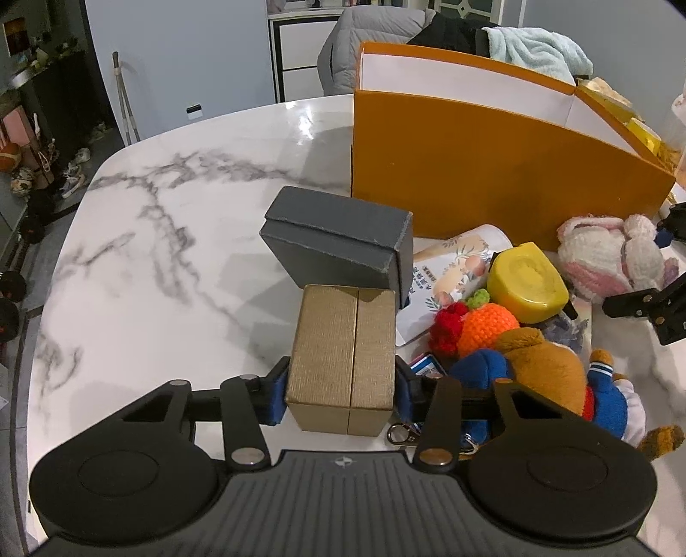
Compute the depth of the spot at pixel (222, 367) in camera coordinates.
The camera is 188 millimeters from the spot at pixel (222, 367).

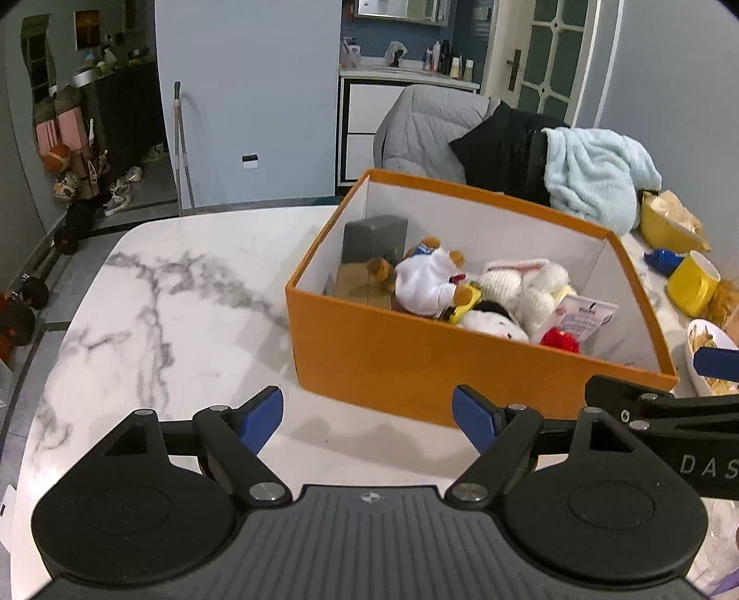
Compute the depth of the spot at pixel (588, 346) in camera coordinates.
The camera is 341 millimeters from the spot at pixel (588, 346).

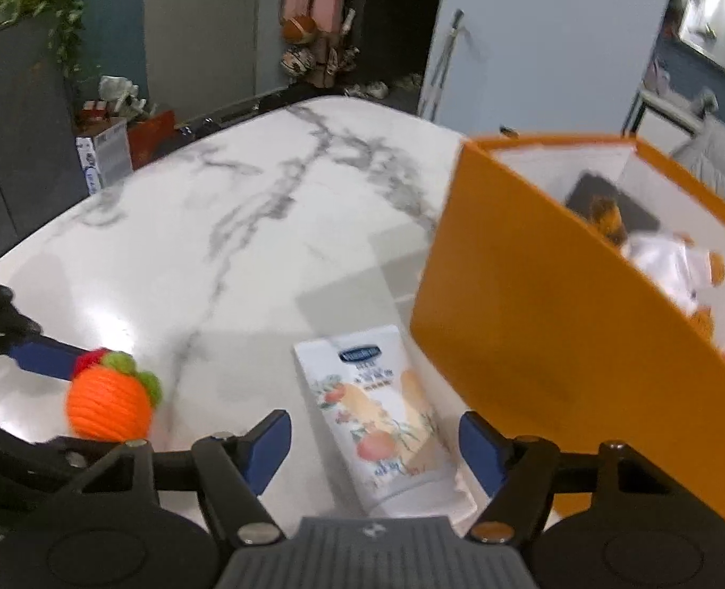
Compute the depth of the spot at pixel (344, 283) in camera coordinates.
The camera is 253 millimeters from the spot at pixel (344, 283).

